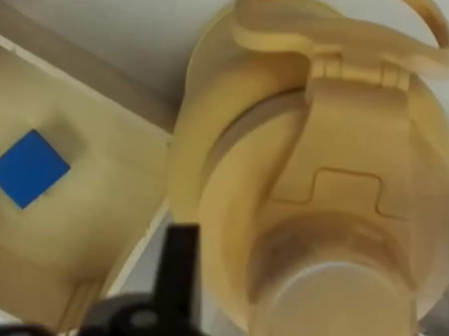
### Which way should someone move the blue block at (28, 169) so it appears centred left-to-right in the photo, with the camera unchanged?
[A] right [B] left
[A]

### If the gripper fingers can only open to 2cm, is the blue block at (28, 169) narrow enough to fit between them?
[A] No [B] Yes
[A]

